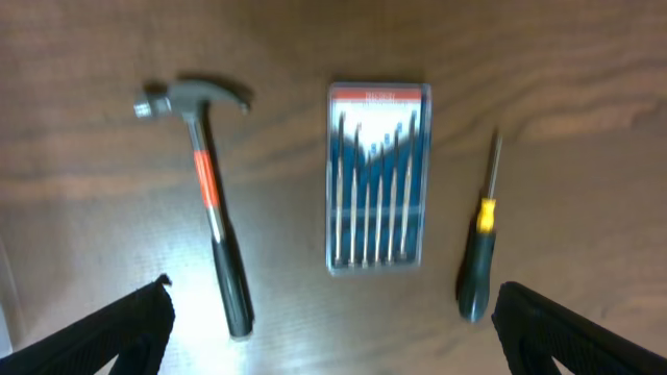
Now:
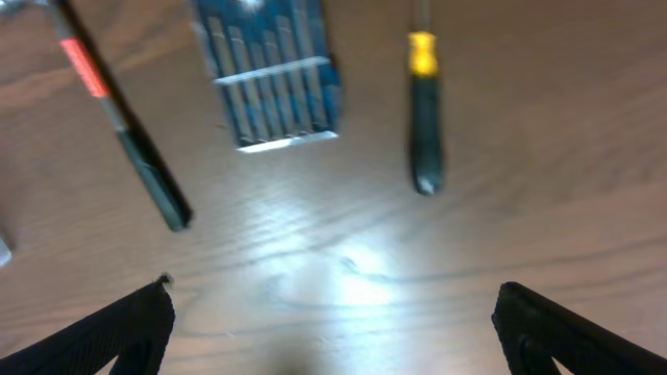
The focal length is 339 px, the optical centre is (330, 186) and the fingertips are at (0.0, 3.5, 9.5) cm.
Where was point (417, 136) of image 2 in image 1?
[470, 276]
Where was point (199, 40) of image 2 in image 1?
[327, 175]
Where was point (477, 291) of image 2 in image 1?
out of view
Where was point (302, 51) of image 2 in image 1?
[404, 199]
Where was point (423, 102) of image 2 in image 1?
[482, 250]
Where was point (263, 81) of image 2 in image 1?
[367, 217]
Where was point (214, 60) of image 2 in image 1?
[332, 194]
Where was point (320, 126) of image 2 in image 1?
[400, 258]
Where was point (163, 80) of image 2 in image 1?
[271, 199]
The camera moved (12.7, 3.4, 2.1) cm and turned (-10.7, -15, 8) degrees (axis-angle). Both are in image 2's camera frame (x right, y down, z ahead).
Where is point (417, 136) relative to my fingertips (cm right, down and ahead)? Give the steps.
Same point in image 1: (470, 276)
Lens distortion: small
Corrected for the turn = (470, 276) rotated by (10.7, 15, -8) degrees = (592, 190)
Disparity in x = 592 - 417 = 175 px
Pixels from centre = 592 - 330 = 262 px
Depth = (focal length * move right - pixels from centre * move ahead) / disparity = (339 * 12.7 - 262 * 2.1) / 175 = (4305.3 - 550.2) / 175 = 3755.1 / 175 = 21.5 cm
Right of the camera = (x - centre x) * depth / focal length = (417 - 330) * 21.5 / 339 = 5.5 cm
Down from the camera = (y - centre y) * depth / focal length = (136 - 186) * 21.5 / 339 = -3.2 cm
From the fingertips = (right, down, depth) - fingertips = (5.5, -3.2, 21.5) - (0.0, 3.5, 9.5) = (5.5, -6.7, 12.0) cm
Would the fingertips close on that exact spot? no
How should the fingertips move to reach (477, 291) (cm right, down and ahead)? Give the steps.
Same point in image 1: out of view, so can't triangulate
Depth by eye ~ 26.8 cm
Right of the camera = (x - centre x) * depth / focal length = (477 - 330) * 26.8 / 339 = 11.6 cm
Down from the camera = (y - centre y) * depth / focal length = (291 - 186) * 26.8 / 339 = 8.3 cm
From the fingertips = (right, down, depth) - fingertips = (11.6, 8.3, 26.8) - (0.0, 3.5, 9.5) = (11.6, 4.8, 17.3) cm
Would the fingertips close on that exact spot? no
